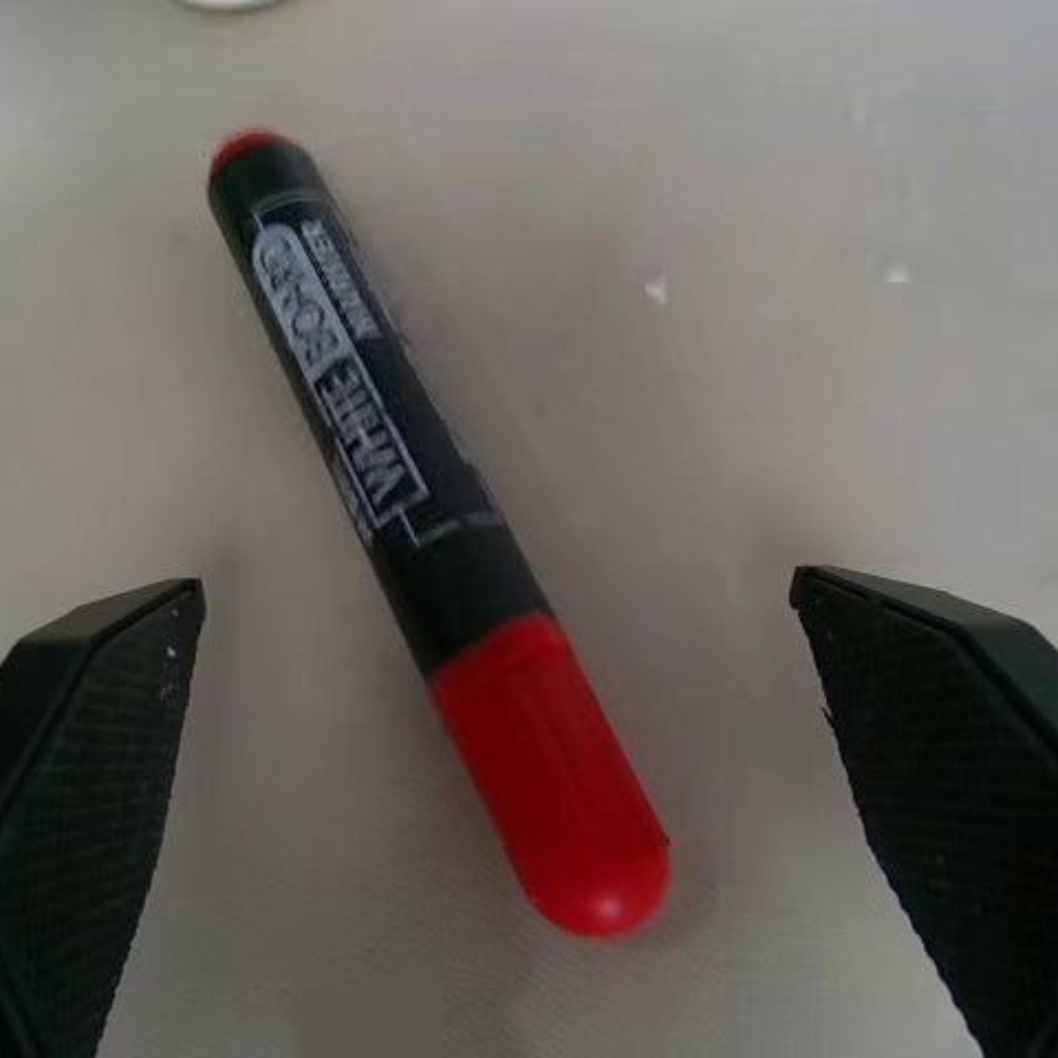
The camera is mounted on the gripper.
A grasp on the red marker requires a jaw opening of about 19 mm.
